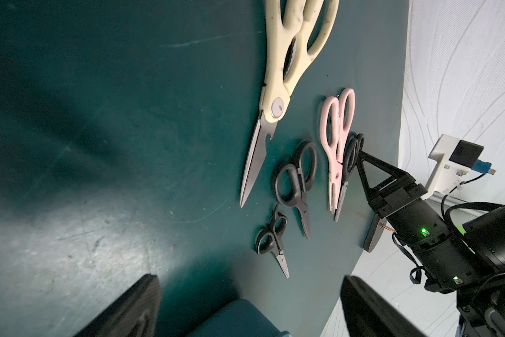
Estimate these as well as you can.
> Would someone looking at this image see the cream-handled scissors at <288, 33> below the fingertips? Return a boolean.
false
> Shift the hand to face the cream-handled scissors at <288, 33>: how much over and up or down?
right 2.7 centimeters, up 10.8 centimeters
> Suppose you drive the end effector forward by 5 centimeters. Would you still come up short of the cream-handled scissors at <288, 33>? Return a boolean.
true
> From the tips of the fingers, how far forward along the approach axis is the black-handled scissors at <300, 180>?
14.1 centimeters
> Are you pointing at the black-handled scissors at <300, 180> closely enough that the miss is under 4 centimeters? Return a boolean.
false
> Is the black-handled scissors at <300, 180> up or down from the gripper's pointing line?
down
